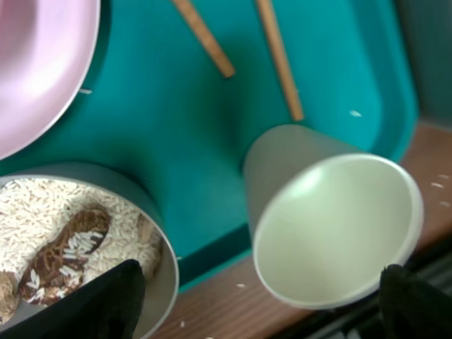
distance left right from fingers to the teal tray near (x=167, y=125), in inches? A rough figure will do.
2 in left.

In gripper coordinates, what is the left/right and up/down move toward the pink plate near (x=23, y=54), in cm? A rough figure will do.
Shift 11 cm left and 6 cm up.

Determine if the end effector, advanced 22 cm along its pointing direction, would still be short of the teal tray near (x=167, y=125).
nope

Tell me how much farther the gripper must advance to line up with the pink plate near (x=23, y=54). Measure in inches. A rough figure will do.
Looks like 3 in.

